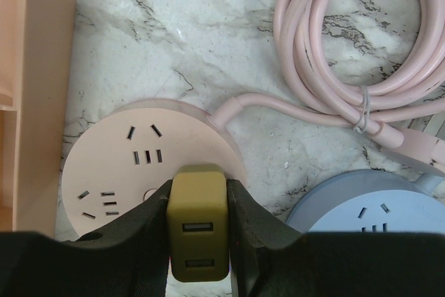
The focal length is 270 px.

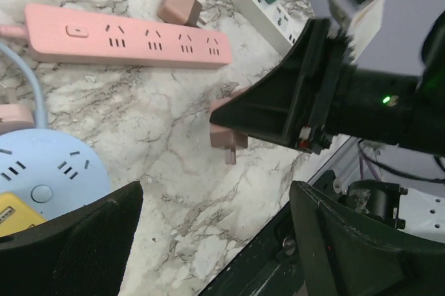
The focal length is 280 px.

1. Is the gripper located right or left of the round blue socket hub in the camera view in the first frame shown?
Left.
